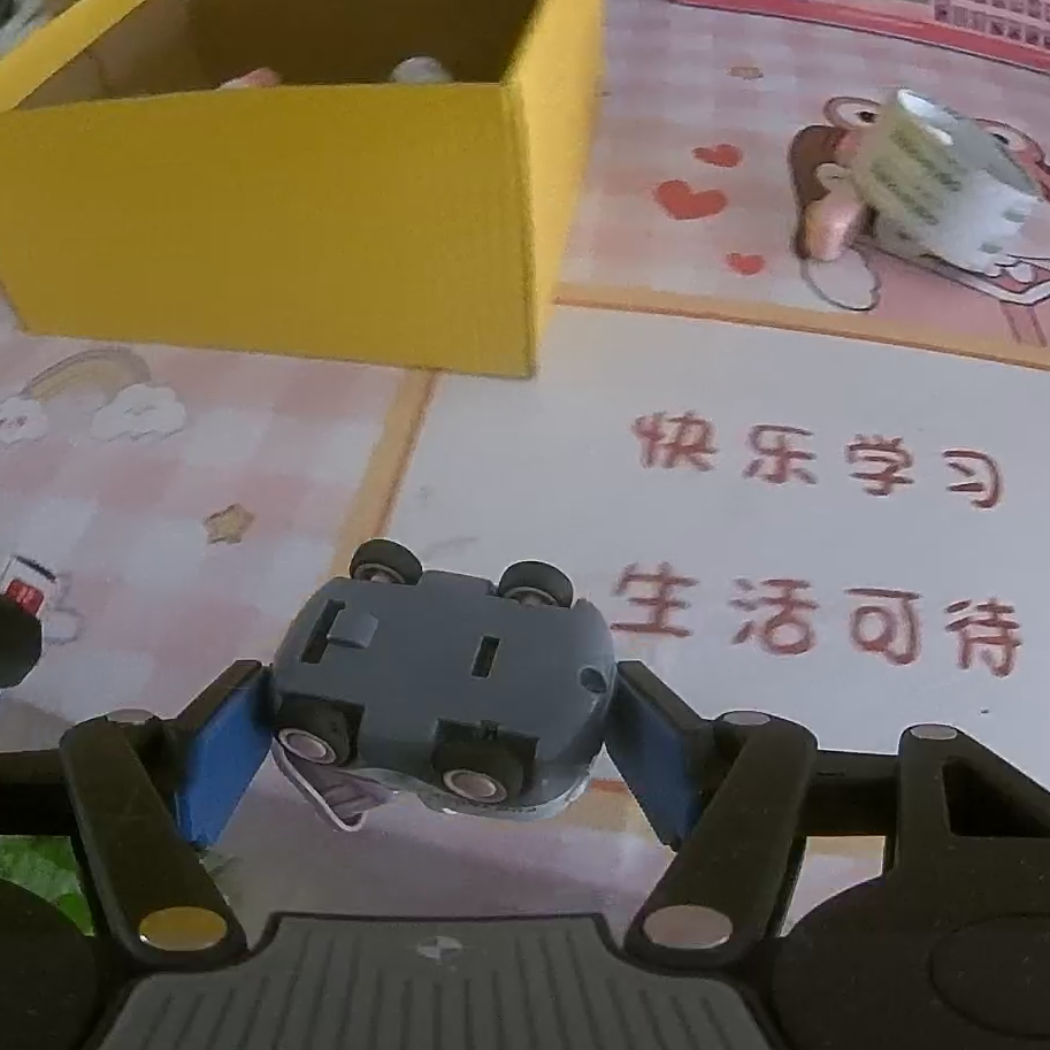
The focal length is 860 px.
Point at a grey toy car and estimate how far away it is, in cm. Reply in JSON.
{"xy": [465, 692], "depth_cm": 12.5}
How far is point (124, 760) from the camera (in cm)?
8.4
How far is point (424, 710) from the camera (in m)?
0.123
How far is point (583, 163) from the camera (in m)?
0.392
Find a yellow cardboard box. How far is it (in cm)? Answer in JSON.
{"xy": [344, 209], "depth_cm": 26.9}
